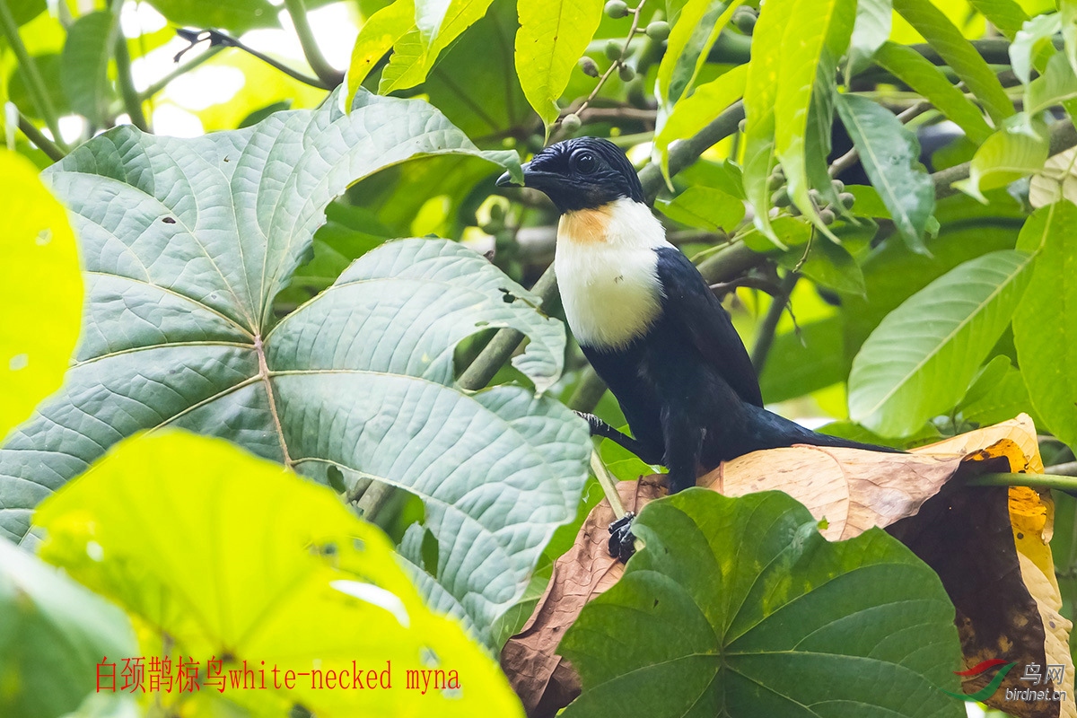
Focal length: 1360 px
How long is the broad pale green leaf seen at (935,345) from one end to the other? 9.2 centimetres
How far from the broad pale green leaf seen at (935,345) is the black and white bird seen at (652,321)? 18.1 centimetres
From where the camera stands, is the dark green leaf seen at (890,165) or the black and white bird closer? the dark green leaf
